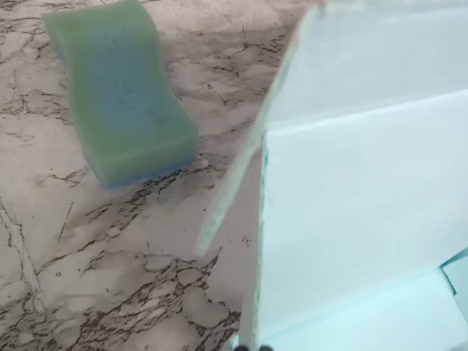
Judged by distance to the camera, the green sponge block at (137, 133) versus the paper box at (457, 121) is farther.
Moving the paper box at (457, 121) over to the green sponge block at (137, 133) requires a horizontal shift in the frame to the left.
